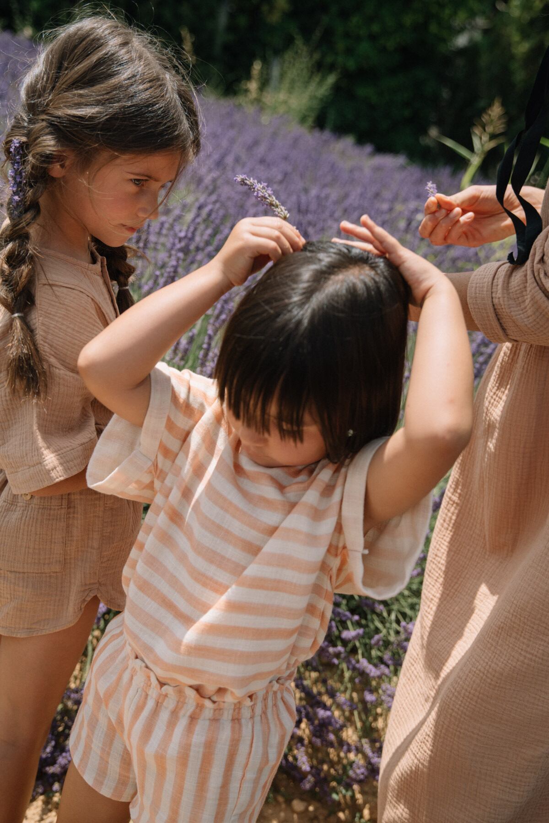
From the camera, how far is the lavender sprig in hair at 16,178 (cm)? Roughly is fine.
121 centimetres
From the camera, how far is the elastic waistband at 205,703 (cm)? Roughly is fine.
109 centimetres
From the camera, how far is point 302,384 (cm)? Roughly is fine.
101 centimetres
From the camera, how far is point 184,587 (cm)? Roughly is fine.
110 centimetres
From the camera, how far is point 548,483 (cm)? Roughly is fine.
114 centimetres
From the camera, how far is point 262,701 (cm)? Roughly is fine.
111 centimetres
